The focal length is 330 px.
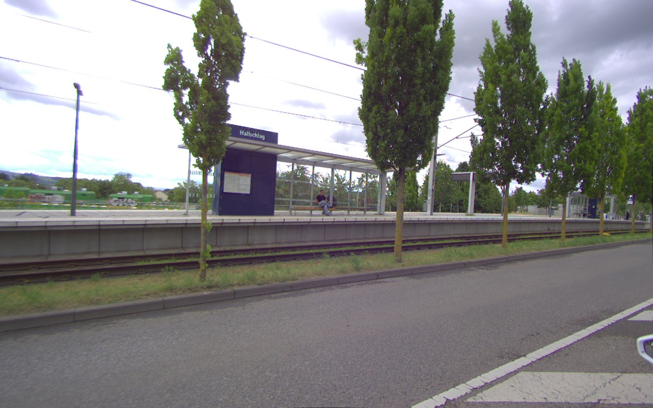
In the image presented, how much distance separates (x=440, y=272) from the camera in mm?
7341

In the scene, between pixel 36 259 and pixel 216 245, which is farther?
pixel 216 245

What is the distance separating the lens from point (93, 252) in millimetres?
10032

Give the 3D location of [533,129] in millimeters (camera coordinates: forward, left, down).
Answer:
(12281, -7500, -2733)

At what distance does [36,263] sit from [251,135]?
8462 mm

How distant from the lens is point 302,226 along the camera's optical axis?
14.5 m

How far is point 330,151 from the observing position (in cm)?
1480

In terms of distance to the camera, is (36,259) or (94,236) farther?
(94,236)

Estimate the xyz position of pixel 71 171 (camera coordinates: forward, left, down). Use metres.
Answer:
(11.32, 8.70, -1.13)

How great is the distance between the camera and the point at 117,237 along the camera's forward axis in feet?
35.2

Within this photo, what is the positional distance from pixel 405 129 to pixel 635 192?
2263cm

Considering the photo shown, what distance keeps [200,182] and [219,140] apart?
842 mm

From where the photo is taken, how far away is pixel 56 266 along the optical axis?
8564mm

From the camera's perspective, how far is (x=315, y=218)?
14094mm

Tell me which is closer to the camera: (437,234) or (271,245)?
(271,245)

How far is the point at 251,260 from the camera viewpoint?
32.8ft

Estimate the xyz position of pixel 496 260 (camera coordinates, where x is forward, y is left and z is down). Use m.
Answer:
(9.01, -4.52, 1.41)

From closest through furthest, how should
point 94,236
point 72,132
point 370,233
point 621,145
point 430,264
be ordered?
point 430,264 < point 94,236 < point 72,132 < point 370,233 < point 621,145

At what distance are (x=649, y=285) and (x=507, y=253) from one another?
350 cm

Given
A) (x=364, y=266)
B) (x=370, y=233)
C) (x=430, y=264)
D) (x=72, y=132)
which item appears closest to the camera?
(x=364, y=266)

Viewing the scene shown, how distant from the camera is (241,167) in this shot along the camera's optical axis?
567 inches

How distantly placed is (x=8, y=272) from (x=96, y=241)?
10.7 ft

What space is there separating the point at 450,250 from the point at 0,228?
1279cm
